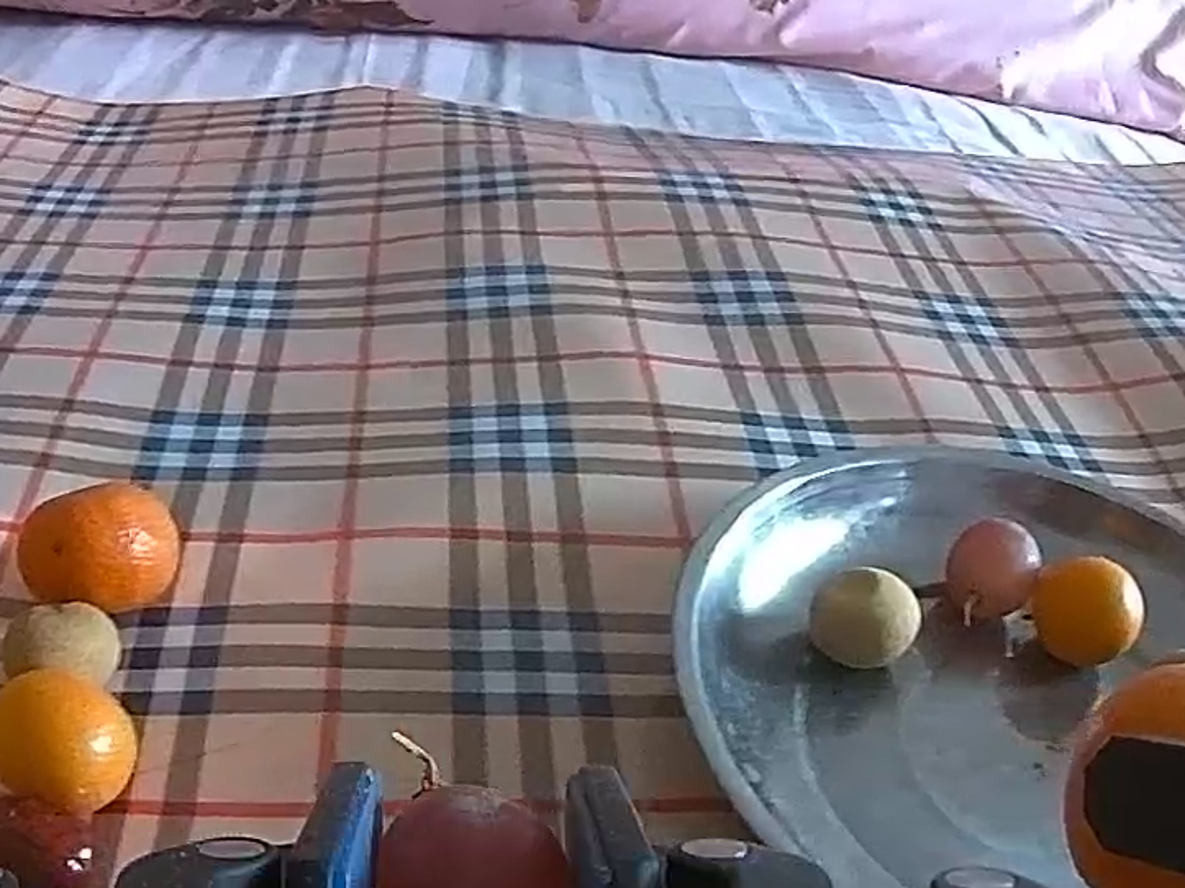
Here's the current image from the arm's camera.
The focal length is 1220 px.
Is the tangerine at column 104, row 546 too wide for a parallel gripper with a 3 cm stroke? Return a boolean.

true

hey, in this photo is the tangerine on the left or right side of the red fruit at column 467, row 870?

left

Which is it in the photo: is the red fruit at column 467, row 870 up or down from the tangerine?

down

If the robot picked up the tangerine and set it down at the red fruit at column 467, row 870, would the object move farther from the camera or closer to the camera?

closer

